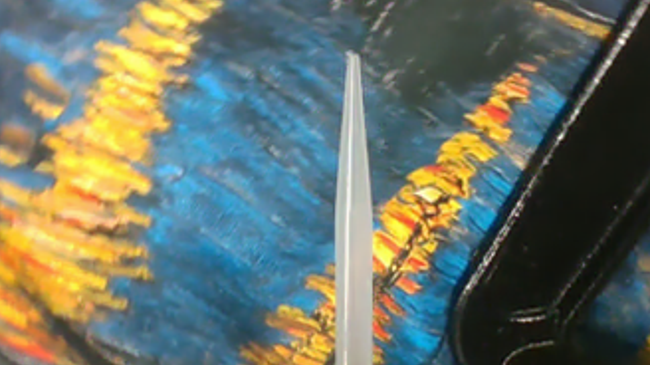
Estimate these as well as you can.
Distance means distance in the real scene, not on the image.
How much distance lies between the spot at x=526, y=356 and the spot at x=161, y=352, point to point? approximately 13.9 cm
Which one is more in the foreground, the spot at x=633, y=310 or the spot at x=14, y=102? the spot at x=14, y=102
Depth reading at the spot at x=161, y=352? approximately 33.8 cm
Which of the spot at x=526, y=356 and the spot at x=359, y=44 is the camera farther from? the spot at x=526, y=356
Work out how far the spot at x=490, y=241 is from the camera's viewpoint. approximately 31.5 cm
If you measured straight from the spot at x=50, y=100 to the spot at x=14, y=102 with a ruler, what would you get? approximately 1.0 cm
